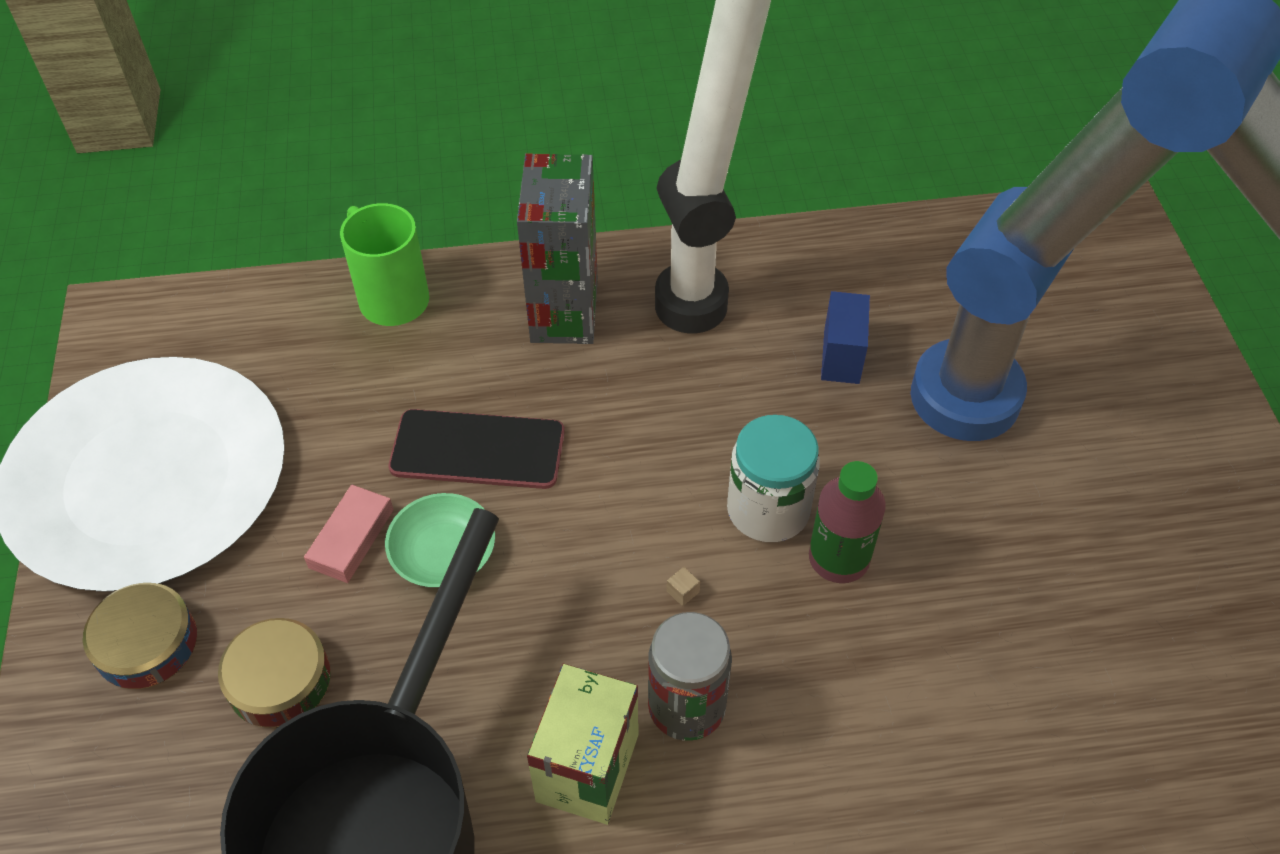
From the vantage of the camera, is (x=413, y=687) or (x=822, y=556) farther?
(x=822, y=556)

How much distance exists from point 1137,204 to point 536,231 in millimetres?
683

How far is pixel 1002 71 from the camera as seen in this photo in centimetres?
248.8

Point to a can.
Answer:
[274, 672]

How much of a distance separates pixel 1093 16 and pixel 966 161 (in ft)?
1.769

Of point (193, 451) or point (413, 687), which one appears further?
point (193, 451)

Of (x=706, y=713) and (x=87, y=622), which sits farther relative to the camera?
(x=87, y=622)

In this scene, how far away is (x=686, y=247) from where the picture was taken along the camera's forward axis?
120.2 cm

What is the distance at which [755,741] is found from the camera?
40.39 inches

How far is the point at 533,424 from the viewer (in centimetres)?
120.4

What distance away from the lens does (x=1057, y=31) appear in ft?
8.404

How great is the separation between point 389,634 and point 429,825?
0.568 feet

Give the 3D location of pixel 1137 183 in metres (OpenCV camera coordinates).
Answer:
(0.363, -0.178, 0.931)

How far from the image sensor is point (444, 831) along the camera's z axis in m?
0.979

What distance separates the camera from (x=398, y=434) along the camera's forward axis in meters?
1.198

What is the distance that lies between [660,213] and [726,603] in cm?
127.4

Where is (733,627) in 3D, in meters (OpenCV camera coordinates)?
(0.080, 0.171, 1.087)

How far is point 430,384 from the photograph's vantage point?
124.4cm

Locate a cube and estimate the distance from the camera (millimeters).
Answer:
(683, 586), 1087 millimeters
